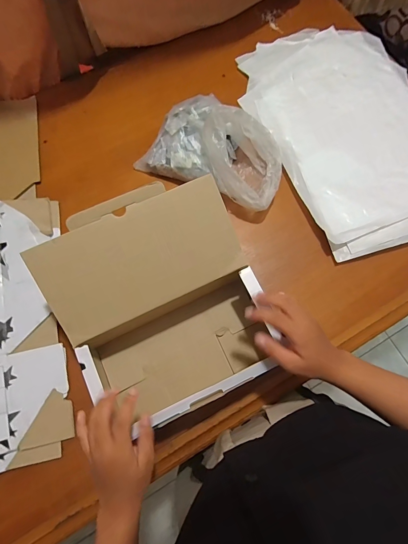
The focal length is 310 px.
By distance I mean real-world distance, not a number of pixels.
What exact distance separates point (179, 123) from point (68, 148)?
242 millimetres

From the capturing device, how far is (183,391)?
1.670 feet

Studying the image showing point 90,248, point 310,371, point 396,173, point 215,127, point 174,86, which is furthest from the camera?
point 174,86

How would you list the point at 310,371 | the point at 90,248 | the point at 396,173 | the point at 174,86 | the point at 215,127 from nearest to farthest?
the point at 310,371 → the point at 90,248 → the point at 215,127 → the point at 396,173 → the point at 174,86

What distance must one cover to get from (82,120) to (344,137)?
544mm

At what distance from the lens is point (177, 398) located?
1.660 feet

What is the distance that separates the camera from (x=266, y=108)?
0.636 metres

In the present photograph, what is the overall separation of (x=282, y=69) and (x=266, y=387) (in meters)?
0.661

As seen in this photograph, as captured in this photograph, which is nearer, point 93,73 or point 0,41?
point 0,41

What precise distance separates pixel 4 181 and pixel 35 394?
399 millimetres

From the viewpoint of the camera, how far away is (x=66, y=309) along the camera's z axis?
428 millimetres

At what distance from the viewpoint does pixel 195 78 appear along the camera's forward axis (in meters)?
0.690

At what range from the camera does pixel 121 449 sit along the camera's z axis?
0.355 m

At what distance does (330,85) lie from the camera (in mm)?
650

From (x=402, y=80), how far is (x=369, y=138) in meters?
0.174

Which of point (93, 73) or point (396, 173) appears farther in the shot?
point (93, 73)

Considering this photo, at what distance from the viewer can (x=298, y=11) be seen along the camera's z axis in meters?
0.738

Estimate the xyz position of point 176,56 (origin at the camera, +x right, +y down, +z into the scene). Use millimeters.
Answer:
(-64, -498, 706)

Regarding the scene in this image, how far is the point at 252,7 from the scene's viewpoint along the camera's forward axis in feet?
2.460

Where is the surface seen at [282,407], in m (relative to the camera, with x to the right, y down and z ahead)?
(0.108, 0.188, 0.422)

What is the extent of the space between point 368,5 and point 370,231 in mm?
761

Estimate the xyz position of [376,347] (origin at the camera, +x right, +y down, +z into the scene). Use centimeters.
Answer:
(70.3, 30.8, 124.8)
